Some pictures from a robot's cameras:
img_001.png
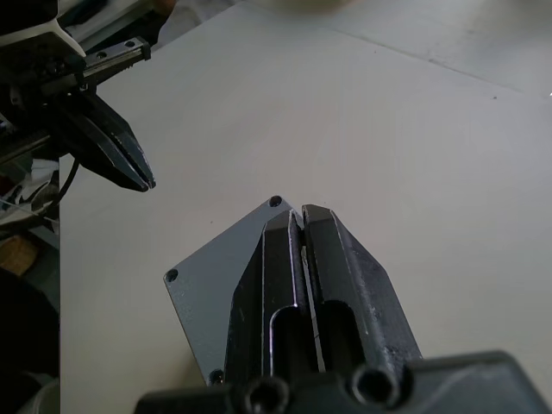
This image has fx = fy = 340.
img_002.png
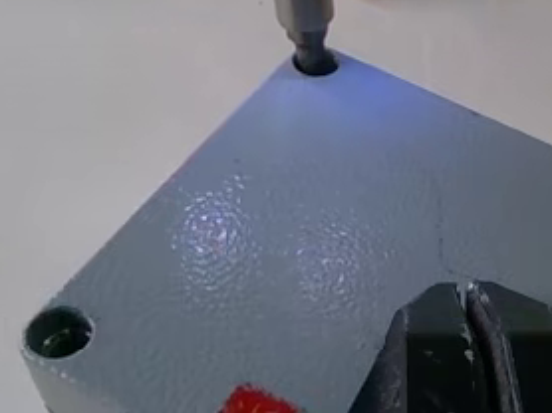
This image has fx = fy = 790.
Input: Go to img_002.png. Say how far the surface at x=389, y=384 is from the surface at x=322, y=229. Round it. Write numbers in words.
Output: four centimetres
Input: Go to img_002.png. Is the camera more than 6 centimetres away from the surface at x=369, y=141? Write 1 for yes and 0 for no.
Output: 1
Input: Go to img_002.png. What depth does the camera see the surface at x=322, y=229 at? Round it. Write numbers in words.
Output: eleven centimetres
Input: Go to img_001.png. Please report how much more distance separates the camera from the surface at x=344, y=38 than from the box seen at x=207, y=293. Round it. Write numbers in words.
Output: twenty-five centimetres
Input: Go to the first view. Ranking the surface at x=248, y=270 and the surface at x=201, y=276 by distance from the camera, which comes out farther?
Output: the surface at x=201, y=276
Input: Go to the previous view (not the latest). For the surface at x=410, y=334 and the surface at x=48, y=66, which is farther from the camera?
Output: the surface at x=48, y=66
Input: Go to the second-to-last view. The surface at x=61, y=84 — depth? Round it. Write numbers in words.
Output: eighteen centimetres
